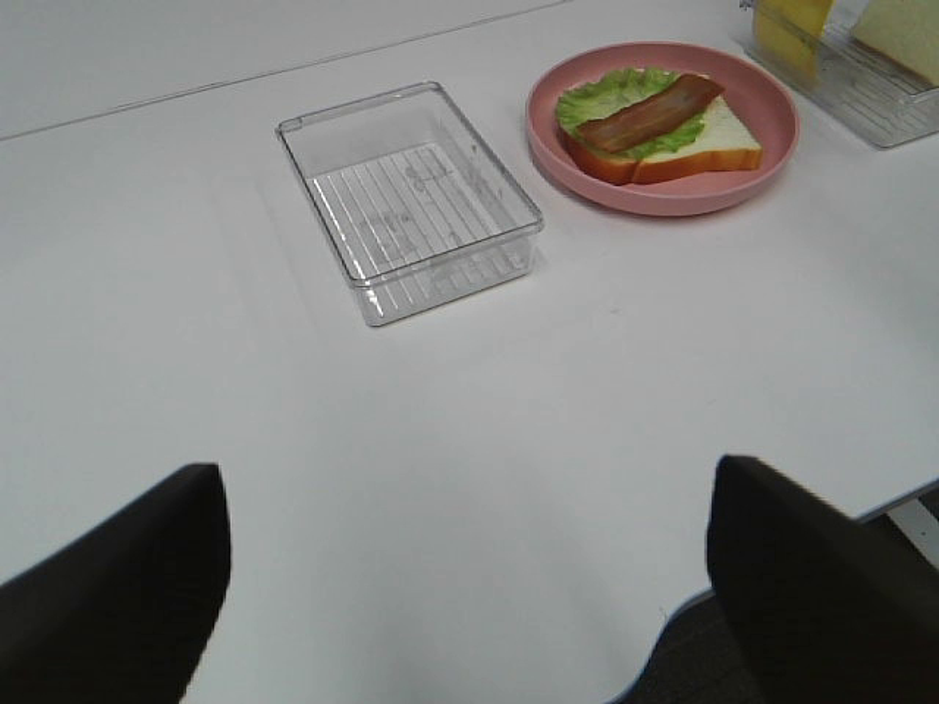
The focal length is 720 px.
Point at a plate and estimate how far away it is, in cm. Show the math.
Pixel: (757, 99)
Edges: (527, 129), (798, 129)
Span in the image = 798 − 527 = 271 px
Physical span ≈ 20.5 cm
Distance = focal length × physical span / span in the image = 720 × 20.5 / 271 = 54.5 cm
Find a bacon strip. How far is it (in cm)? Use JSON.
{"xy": [650, 118], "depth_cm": 56.5}
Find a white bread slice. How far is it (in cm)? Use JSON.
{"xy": [898, 28], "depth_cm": 63.9}
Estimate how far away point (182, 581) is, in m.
0.102
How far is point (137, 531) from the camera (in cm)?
9.3
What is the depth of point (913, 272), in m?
0.493
